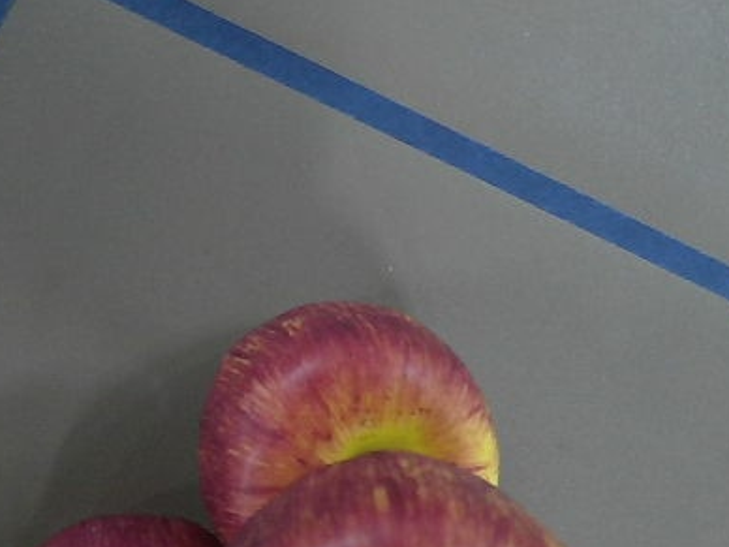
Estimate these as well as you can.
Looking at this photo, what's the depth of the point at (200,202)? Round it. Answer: As far as I can tell, the point at (200,202) is 24 cm from the camera.
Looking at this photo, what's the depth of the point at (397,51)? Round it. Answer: As far as I can tell, the point at (397,51) is 25 cm from the camera.
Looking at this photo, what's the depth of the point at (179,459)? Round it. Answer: As far as I can tell, the point at (179,459) is 24 cm from the camera.
